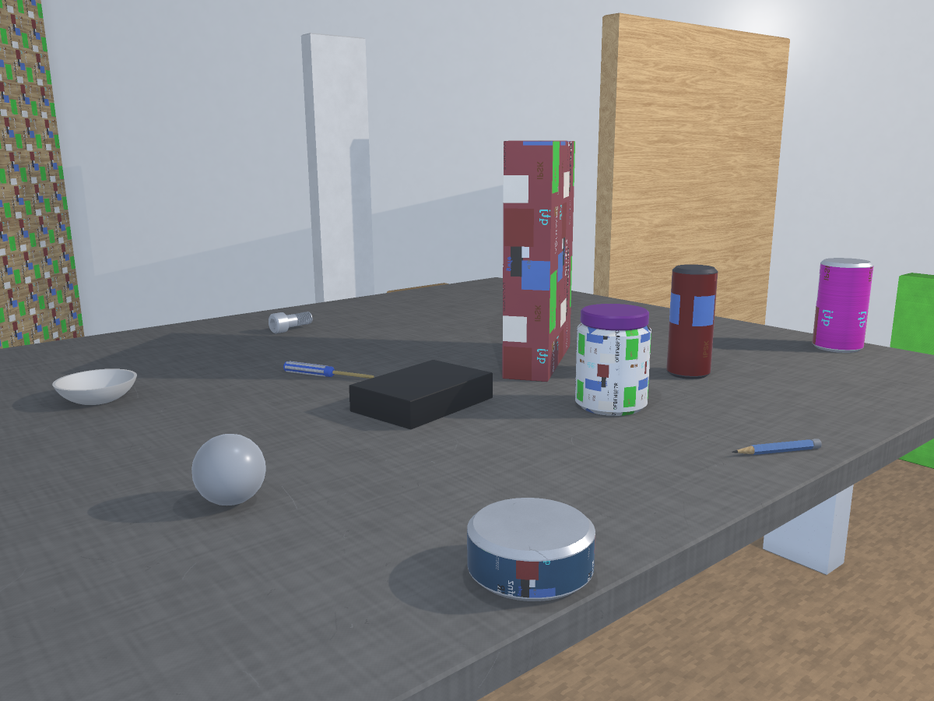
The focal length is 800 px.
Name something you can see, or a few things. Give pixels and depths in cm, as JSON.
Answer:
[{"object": "ball", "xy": [228, 470], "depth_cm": 61.0}, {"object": "jar", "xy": [612, 359], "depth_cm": 82.3}]

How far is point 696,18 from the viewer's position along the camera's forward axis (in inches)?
151.19

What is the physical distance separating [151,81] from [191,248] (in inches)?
34.63

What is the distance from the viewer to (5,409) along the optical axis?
878 mm

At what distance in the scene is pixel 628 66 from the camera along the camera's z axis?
6.630 feet

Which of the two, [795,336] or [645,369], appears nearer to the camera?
[645,369]

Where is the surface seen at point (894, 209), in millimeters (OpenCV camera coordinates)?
(2132, -700, 3976)

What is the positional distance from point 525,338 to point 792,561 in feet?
5.75

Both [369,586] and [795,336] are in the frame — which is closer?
[369,586]

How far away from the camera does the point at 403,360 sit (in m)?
1.07

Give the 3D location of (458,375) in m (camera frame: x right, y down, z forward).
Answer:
(-0.009, 0.028, 0.885)

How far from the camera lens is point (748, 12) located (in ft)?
12.51

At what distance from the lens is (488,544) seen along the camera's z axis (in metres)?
0.51

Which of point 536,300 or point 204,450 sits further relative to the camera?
point 536,300

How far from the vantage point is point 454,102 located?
4.04 metres

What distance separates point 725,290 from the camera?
2497 millimetres

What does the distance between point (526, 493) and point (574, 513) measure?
0.12 meters

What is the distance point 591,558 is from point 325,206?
7.563 feet
